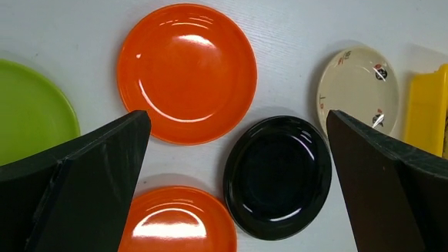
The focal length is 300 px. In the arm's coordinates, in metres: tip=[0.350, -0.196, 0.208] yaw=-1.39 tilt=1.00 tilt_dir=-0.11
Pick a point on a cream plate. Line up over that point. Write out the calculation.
Cream plate: at (358, 85)
Where the gripper would land: (170, 107)
Error right in the picture ≈ 0.264 m
Error up in the picture ≈ 0.027 m
Picture right, in the arm's axes = (cos(yaw), sin(yaw)) = (cos(-1.39), sin(-1.39)) = (0.180, -0.984)
Picture up, in the arm's axes = (-sin(yaw), cos(yaw)) = (0.984, 0.180)
Move = error right · picture right + error up · picture up = 0.264 · (0.180, -0.984) + 0.027 · (0.984, 0.180) = (0.074, -0.255) m
New position = tip + move = (0.350, -0.196) + (0.074, -0.255) = (0.424, -0.451) m
Length of the move = √(0.074² + (-0.255)²) = 0.266 m
Lined up to begin with (within 0.02 m)? 0.266 ≥ 0.02, so no
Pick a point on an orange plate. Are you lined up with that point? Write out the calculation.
Orange plate: at (187, 69)
Where the gripper would land: (170, 107)
Error right in the picture ≈ 0.018 m
Error up in the picture ≈ 0.041 m
Picture right, in the arm's axes = (cos(yaw), sin(yaw)) = (cos(-1.39), sin(-1.39)) = (0.180, -0.984)
Picture up, in the arm's axes = (-sin(yaw), cos(yaw)) = (0.984, 0.180)
Move = error right · picture right + error up · picture up = 0.018 · (0.180, -0.984) + 0.041 · (0.984, 0.180) = (0.044, -0.010) m
New position = tip + move = (0.350, -0.196) + (0.044, -0.010) = (0.394, -0.206) m
Length of the move = √(0.044² + (-0.010)²) = 0.045 m
Lined up (within 0.02 m)? 0.045 ≥ 0.02, so no
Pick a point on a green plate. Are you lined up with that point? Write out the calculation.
Green plate: at (38, 119)
Where the gripper would land: (170, 107)
Error right in the picture ≈ -0.119 m
Error up in the picture ≈ -0.010 m
Picture right, in the arm's axes = (cos(yaw), sin(yaw)) = (cos(-1.39), sin(-1.39)) = (0.180, -0.984)
Picture up, in the arm's axes = (-sin(yaw), cos(yaw)) = (0.984, 0.180)
Move = error right · picture right + error up · picture up = -0.119 · (0.180, -0.984) + (-0.010) · (0.984, 0.180) = (-0.031, 0.115) m
New position = tip + move = (0.350, -0.196) + (-0.031, 0.115) = (0.319, -0.081) m
Length of the move = √((-0.031)² + 0.115²) = 0.119 m
Lined up (within 0.02 m)? 0.119 ≥ 0.02, so no
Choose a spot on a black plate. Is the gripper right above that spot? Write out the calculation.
Black plate: at (278, 173)
Where the gripper would land: (170, 107)
Error right in the picture ≈ 0.131 m
Error up in the picture ≈ -0.084 m
Picture right, in the arm's axes = (cos(yaw), sin(yaw)) = (cos(-1.39), sin(-1.39)) = (0.180, -0.984)
Picture up, in the arm's axes = (-sin(yaw), cos(yaw)) = (0.984, 0.180)
Move = error right · picture right + error up · picture up = 0.131 · (0.180, -0.984) + (-0.084) · (0.984, 0.180) = (-0.059, -0.144) m
New position = tip + move = (0.350, -0.196) + (-0.059, -0.144) = (0.291, -0.340) m
Length of the move = √((-0.059)² + (-0.144)²) = 0.156 m
Lined up (within 0.02 m)? 0.156 ≥ 0.02, so no
